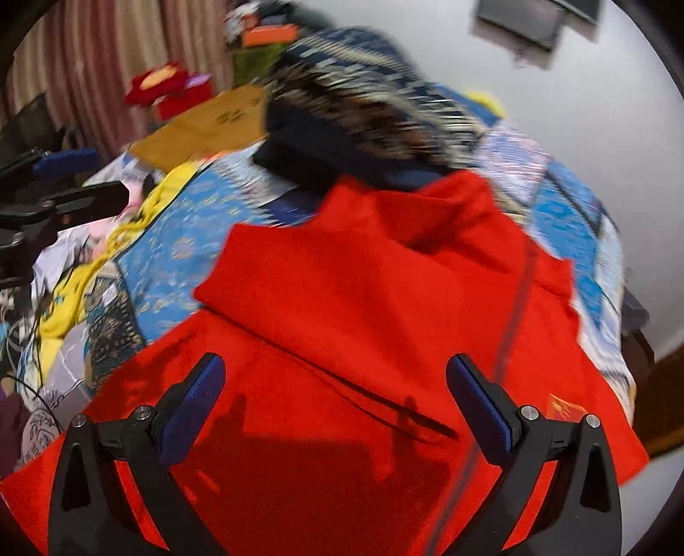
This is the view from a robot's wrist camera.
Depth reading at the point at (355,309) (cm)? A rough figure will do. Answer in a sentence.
The distance from the camera to the point at (355,309) is 23 cm.
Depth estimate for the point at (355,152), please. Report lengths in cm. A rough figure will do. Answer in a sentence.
The camera is separated from the point at (355,152) by 25 cm.
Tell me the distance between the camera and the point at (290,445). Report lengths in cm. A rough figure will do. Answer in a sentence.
The point at (290,445) lies at roughly 15 cm from the camera.
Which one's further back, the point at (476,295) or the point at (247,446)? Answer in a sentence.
Out of the point at (476,295) and the point at (247,446), the one further from the camera is the point at (476,295).
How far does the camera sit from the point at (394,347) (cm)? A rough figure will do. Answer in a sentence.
The distance between the lens and the point at (394,347) is 21 cm.
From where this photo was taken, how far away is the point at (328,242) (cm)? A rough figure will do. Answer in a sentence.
Looking through the camera, the point at (328,242) is about 26 cm away.
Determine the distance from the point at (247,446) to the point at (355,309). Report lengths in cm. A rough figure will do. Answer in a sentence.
The distance separating the point at (247,446) and the point at (355,309) is roughly 14 cm.
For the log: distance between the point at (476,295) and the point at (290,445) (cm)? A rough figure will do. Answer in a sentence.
Measured in 3D, the distance from the point at (476,295) to the point at (290,445) is 23 cm.
